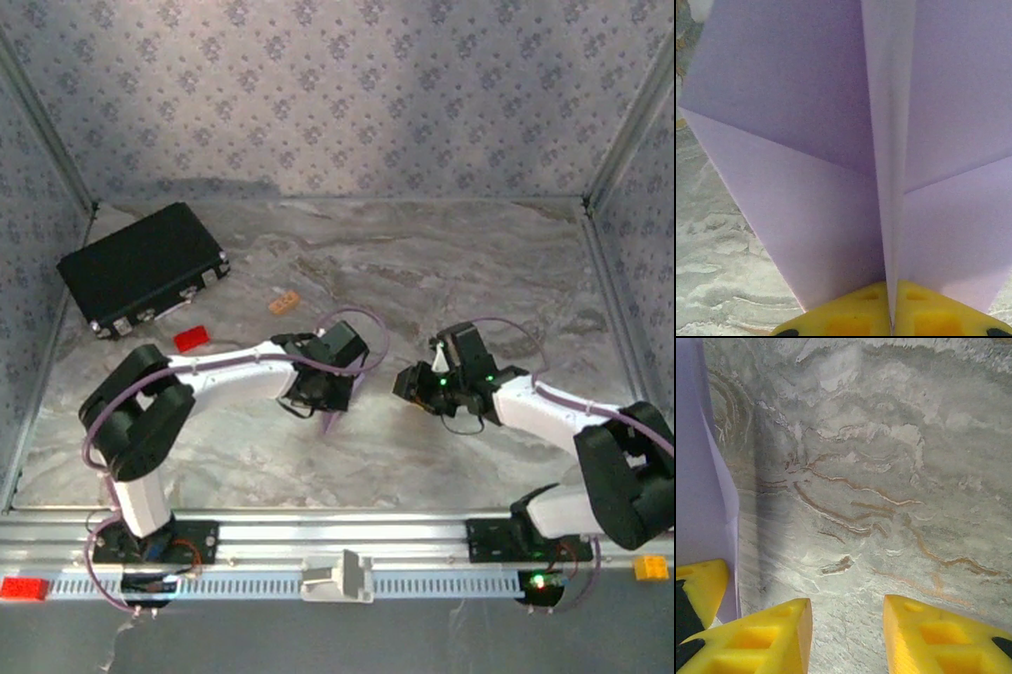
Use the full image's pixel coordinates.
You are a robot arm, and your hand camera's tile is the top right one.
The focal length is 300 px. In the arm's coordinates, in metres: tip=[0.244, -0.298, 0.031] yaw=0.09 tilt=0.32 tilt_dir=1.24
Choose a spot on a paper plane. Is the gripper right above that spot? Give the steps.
Paper plane: pixel (829, 154)
Spot straight below the gripper: (884, 274)
Gap right in the image ~ -0.016 m
Gap up in the image ~ 0.046 m
Image right, in the arm's axes = (cos(yaw), sin(yaw)) = (cos(0.09), sin(0.09)) = (0.996, 0.090)
Image up, in the arm's axes = (-sin(yaw), cos(yaw)) = (-0.090, 0.996)
Move = gap right * image right + gap up * image up = -0.016 * (0.996, 0.090) + 0.046 * (-0.090, 0.996) = (-0.020, 0.044) m
New position = tip + move = (0.244, -0.298) + (-0.020, 0.044) = (0.224, -0.254) m
Length of the move = sqrt((-0.020)**2 + 0.044**2) = 0.048 m
Lined up (within 0.02 m)? 0.048 >= 0.02, so no
